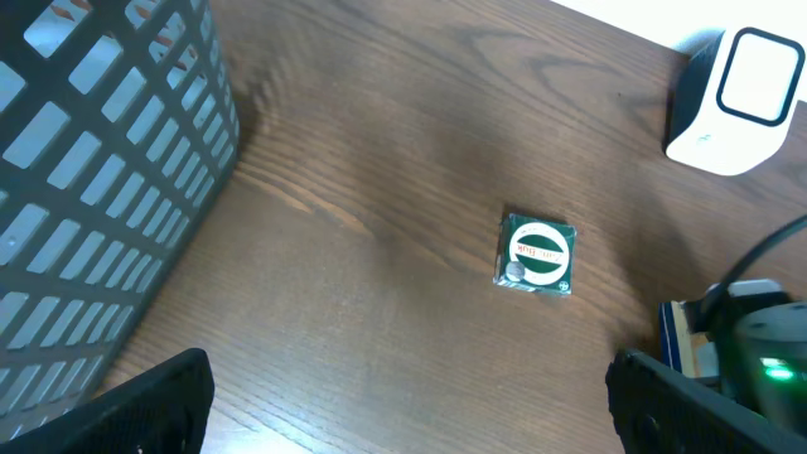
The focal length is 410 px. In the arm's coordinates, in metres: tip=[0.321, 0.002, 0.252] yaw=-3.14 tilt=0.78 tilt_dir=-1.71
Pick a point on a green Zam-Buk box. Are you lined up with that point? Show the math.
Green Zam-Buk box: pixel (536, 241)
Going straight down, the gripper lands at: (359, 363)
Error right in the picture ≈ 0.152 m
Error up in the picture ≈ 0.106 m
Picture right, in the arm's axes = (cos(yaw), sin(yaw)) = (cos(-3.14), sin(-3.14)) = (-1.000, -0.002)
Picture up, in the arm's axes = (-sin(yaw), cos(yaw)) = (0.002, -1.000)
Move = error right × picture right + error up × picture up = 0.152 × (-1.000, -0.002) + 0.106 × (0.002, -1.000) = (-0.152, -0.106) m
New position = tip + move = (0.321, 0.002) + (-0.152, -0.106) = (0.169, -0.104) m
Distance to move = √((-0.152)² + (-0.106)²) = 0.185 m
Lined up (within 0.02 m)? 0.185 ≥ 0.02, so no
